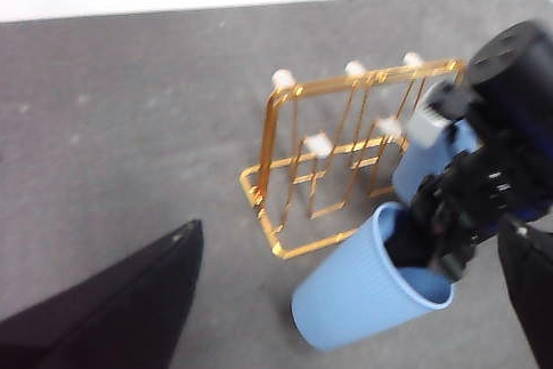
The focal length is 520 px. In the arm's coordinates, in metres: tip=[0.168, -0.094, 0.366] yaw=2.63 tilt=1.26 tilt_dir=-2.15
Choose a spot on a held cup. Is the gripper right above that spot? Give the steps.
Held cup: pixel (360, 294)
Spot straight below the gripper: below the image
Offset right in the image: about 0.050 m
Offset up in the image: about 0.129 m
Image right, in the arm's axes = (cos(yaw), sin(yaw)) = (cos(2.63), sin(2.63)) = (-0.872, 0.490)
Image up, in the arm's axes = (-sin(yaw), cos(yaw)) = (-0.490, -0.872)
Move = offset right * image right + offset up * image up = 0.050 * (-0.872, 0.490) + 0.129 * (-0.490, -0.872) = (-0.107, -0.088) m
New position = tip + move = (0.168, -0.094) + (-0.107, -0.088) = (0.061, -0.182) m
Distance to move = sqrt((-0.107)^2 + (-0.088)^2) = 0.139 m
Lined up (within 0.02 m)? 0.139 >= 0.02, so no
